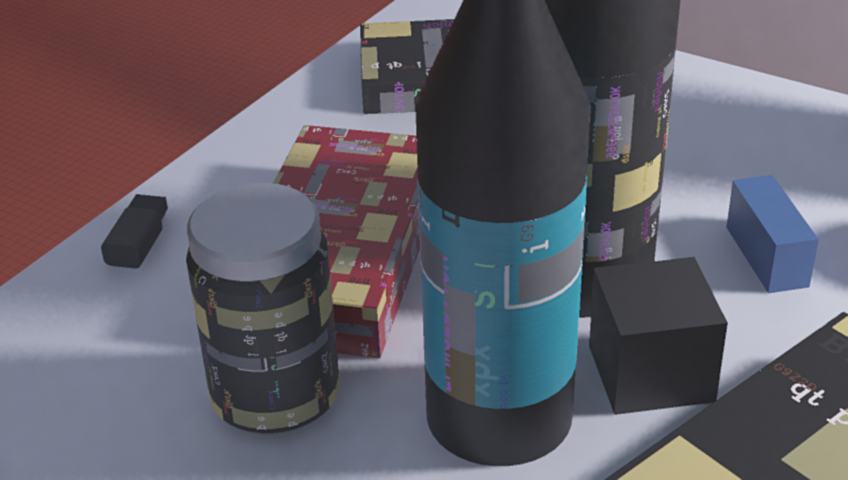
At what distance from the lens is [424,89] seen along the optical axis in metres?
0.57

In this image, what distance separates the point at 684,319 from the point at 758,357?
0.08 m

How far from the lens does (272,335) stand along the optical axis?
63.1 centimetres

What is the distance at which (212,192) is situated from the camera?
2.796 feet

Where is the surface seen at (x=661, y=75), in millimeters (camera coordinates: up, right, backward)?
(83, 120, -666)

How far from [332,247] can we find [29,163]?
1.53 metres

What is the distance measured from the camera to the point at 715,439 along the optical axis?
61.9 centimetres

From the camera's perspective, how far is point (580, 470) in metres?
0.65

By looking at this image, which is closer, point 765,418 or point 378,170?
point 765,418

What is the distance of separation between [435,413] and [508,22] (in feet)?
0.72

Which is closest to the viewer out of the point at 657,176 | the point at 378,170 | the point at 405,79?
the point at 657,176

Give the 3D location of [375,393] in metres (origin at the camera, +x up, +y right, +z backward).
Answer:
(-0.081, -0.026, -0.699)

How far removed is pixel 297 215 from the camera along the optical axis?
63.1 cm

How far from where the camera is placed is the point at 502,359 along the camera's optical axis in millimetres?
612

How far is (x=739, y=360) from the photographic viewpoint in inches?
28.03

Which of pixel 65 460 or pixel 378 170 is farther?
pixel 378 170

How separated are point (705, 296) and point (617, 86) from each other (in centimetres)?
11.6
